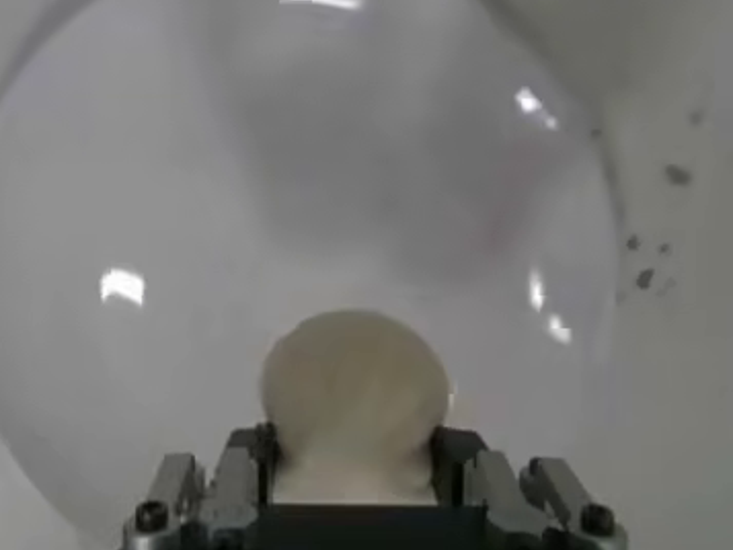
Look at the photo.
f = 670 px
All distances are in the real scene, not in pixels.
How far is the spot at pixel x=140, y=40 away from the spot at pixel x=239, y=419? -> Roughly 18.2 centimeters.
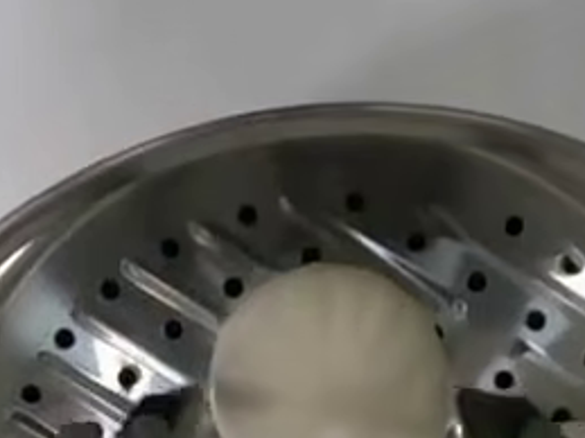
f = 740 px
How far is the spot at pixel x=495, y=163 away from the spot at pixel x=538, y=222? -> Roughly 2.5 centimeters.
